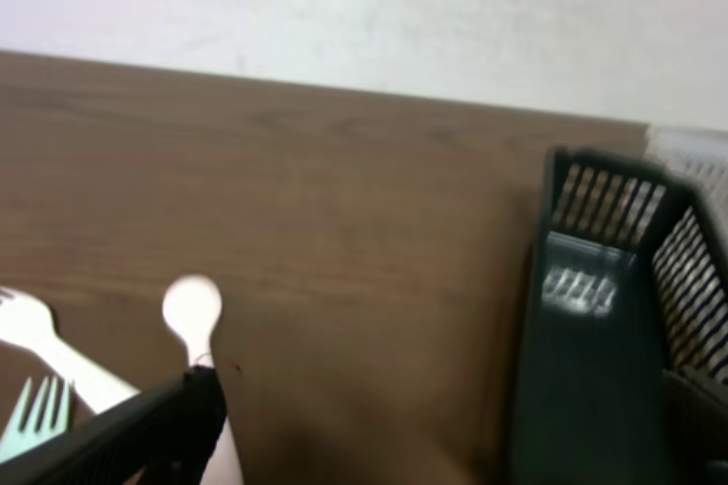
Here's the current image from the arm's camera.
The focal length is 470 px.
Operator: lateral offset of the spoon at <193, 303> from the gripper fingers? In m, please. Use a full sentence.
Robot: To line the gripper up with the spoon at <193, 303>, it needs to move 0.153 meters left.
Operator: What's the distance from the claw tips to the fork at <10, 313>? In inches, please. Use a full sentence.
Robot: The straight-line distance between the gripper tips and the fork at <10, 313> is 11.5 inches.
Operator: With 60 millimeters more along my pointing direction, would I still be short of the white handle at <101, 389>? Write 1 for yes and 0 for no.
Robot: 1
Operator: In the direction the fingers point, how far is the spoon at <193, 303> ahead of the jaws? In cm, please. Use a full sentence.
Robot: Along the gripper's pointing direction, the spoon at <193, 303> lies ahead of the fingertips by 17.3 centimeters.
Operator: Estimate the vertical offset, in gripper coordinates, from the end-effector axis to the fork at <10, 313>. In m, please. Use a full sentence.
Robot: For the arm to point straight at the fork at <10, 313>, its up/down shift in the end effector's frame is 0.087 meters down.
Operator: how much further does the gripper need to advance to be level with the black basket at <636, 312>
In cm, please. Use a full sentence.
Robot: The gripper's remaining advance to be level with the black basket at <636, 312> is 23.6 centimeters.
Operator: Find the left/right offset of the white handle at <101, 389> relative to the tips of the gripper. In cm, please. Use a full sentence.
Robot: The left-right offset of the white handle at <101, 389> with respect to the end effector is 17.6 centimeters left.
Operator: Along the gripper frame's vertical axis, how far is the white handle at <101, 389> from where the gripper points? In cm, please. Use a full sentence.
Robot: The TCP, moving up or down in the tool frame to center on the white handle at <101, 389>, needs to go 11.3 centimeters down.
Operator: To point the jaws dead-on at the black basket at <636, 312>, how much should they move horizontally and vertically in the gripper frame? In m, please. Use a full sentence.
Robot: To line the gripper up with the black basket at <636, 312> in its own frame, it should move 0.163 meters right and 0.154 meters down.
